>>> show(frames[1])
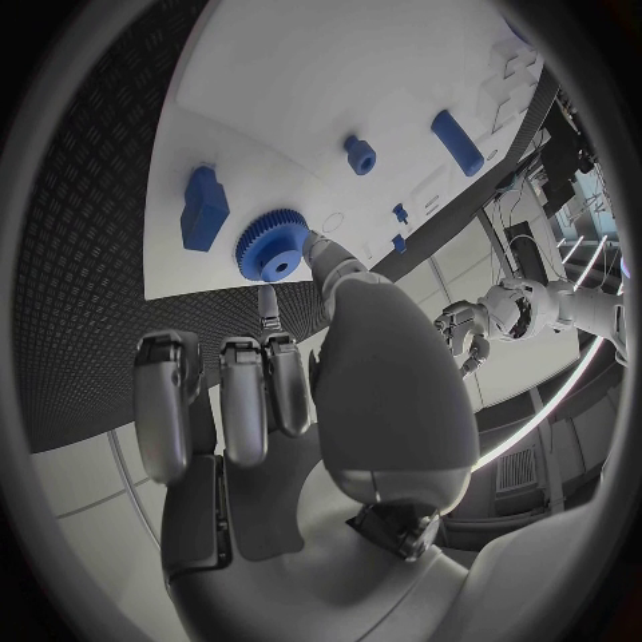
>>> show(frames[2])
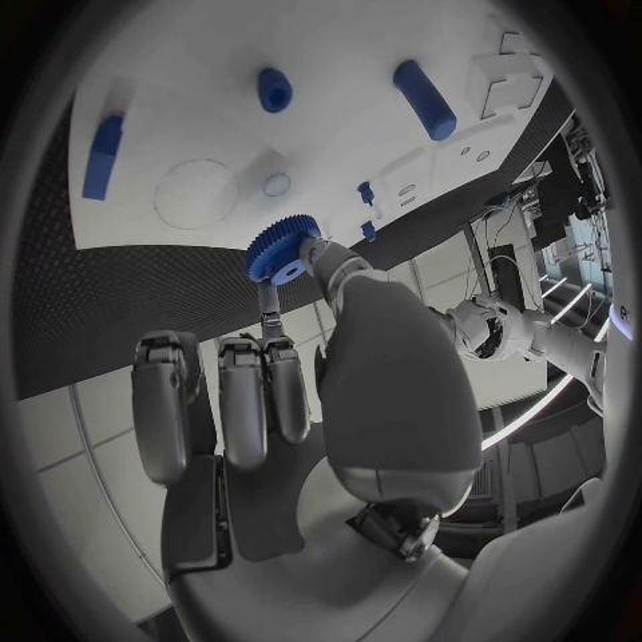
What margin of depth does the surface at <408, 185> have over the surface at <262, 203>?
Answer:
40 mm.
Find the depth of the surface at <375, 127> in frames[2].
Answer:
102 mm.
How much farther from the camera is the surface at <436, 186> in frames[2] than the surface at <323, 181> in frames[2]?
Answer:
59 mm.
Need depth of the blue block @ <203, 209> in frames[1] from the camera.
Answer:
56 mm.
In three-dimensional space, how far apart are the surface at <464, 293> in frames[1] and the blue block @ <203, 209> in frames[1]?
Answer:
1611 mm.
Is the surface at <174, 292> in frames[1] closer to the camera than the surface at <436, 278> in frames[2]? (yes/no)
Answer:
Yes.
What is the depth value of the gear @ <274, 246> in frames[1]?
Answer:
120 mm.
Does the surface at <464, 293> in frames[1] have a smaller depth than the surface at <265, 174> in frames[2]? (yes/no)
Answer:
No.
